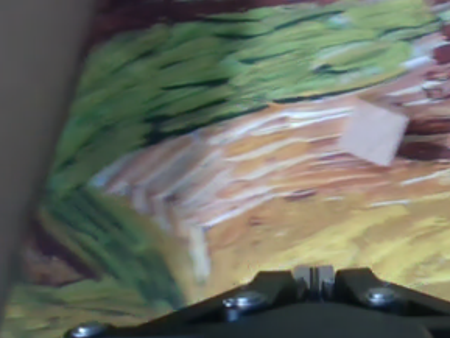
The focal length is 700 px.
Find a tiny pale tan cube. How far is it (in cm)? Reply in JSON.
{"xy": [376, 125], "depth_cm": 38.4}
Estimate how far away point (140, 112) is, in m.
0.423
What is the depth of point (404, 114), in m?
0.387
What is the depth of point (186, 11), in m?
0.418
